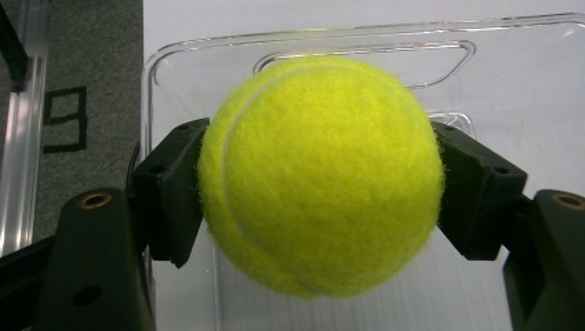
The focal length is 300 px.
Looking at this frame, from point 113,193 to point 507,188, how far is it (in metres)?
0.10

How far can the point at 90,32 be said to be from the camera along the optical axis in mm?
974

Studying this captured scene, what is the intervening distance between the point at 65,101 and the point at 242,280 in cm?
103.8

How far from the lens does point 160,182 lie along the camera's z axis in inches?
2.89

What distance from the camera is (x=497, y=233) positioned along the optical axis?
3.16 inches

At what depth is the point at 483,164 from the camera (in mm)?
77

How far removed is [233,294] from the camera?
145mm

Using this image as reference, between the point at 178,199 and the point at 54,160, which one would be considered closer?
the point at 178,199

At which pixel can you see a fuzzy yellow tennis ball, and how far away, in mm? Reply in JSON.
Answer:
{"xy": [320, 175], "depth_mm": 71}

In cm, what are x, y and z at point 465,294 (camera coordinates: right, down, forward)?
(8.6, 6.4, 14.8)

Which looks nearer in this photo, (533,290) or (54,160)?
(533,290)

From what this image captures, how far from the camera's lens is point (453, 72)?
141 millimetres

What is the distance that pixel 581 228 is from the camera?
6.2 centimetres

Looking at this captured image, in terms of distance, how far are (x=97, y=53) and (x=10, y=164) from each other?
0.41m

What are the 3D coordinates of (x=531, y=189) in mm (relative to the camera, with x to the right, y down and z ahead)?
(132, 13, 163)

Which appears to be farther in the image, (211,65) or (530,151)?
(530,151)

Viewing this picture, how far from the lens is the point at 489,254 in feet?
0.27

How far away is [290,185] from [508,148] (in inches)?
6.23
